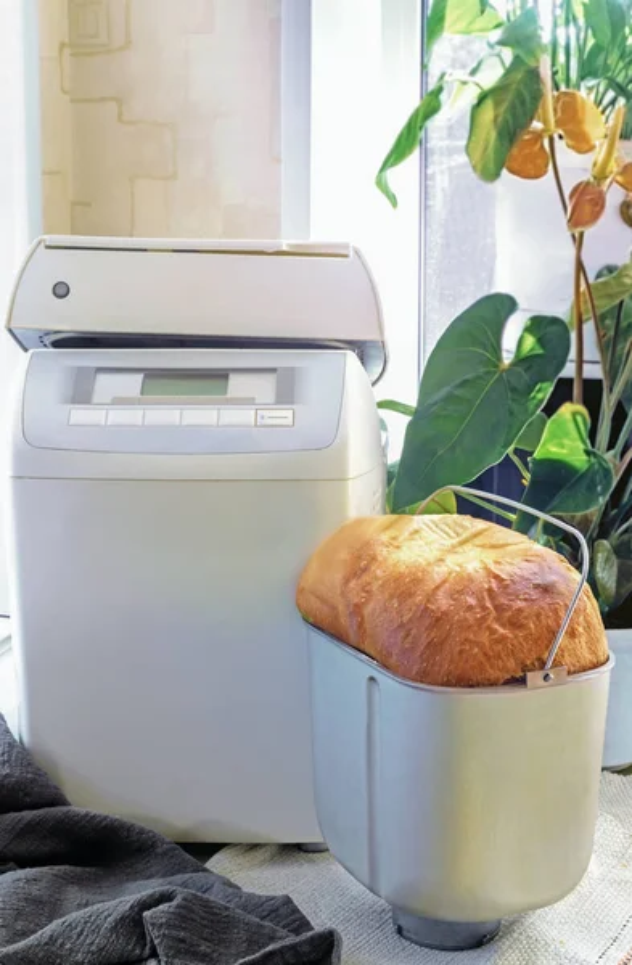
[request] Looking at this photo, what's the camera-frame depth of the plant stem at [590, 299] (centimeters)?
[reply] 126 cm
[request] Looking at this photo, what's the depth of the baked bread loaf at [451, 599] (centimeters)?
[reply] 93 cm
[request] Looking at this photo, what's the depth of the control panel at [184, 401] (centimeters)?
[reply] 109 cm
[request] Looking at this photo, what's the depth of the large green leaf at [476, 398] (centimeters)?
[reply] 111 cm
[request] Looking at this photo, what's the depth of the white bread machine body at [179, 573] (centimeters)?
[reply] 108 cm
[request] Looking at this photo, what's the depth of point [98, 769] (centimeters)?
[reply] 110 cm
